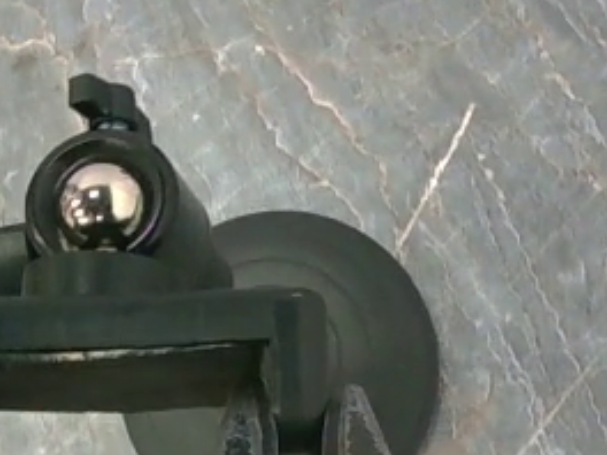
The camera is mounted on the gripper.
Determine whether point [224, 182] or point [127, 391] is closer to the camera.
point [127, 391]
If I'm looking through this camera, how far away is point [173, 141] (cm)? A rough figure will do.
35 cm
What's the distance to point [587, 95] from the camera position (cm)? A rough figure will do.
33 cm
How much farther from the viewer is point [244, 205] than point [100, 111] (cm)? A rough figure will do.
18 cm
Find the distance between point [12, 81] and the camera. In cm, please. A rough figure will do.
38 cm
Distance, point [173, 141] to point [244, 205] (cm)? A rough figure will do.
4 cm
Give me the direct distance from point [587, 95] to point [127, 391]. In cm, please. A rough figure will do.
24 cm
